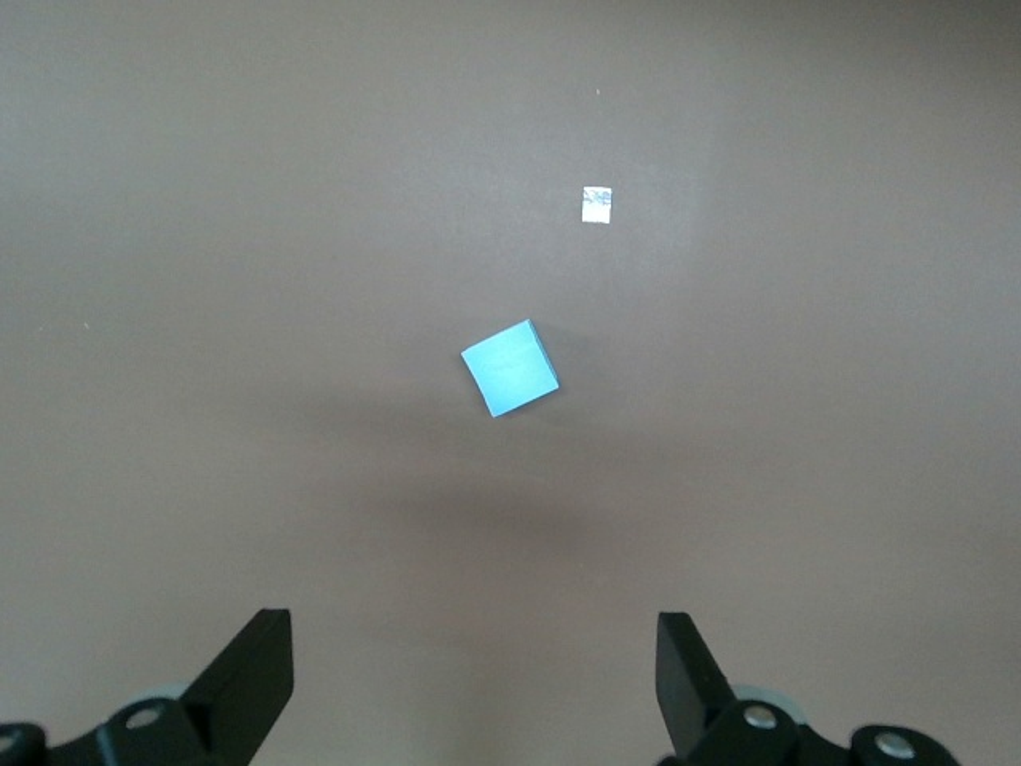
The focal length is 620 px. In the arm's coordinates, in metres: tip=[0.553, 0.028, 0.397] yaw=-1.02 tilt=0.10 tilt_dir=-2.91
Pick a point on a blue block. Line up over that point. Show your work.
Blue block: pixel (512, 371)
Where the gripper would land: (516, 387)
Error right in the image ≈ -0.003 m
Error up in the image ≈ 0.014 m
Image right, in the arm's axes = (cos(yaw), sin(yaw)) = (cos(-1.02), sin(-1.02)) = (0.523, -0.852)
Image up, in the arm's axes = (-sin(yaw), cos(yaw)) = (0.852, 0.523)
Move = error right × image right + error up × image up = -0.003 × (0.523, -0.852) + 0.014 × (0.852, 0.523) = (0.010, 0.010) m
Target = tip + move = (0.553, 0.028) + (0.010, 0.010) = (0.563, 0.038) m
Length of the move = √(0.010² + 0.010²) = 0.014 m
Lined up before moving (within 0.02 m)? 0.014 < 0.02, so yes
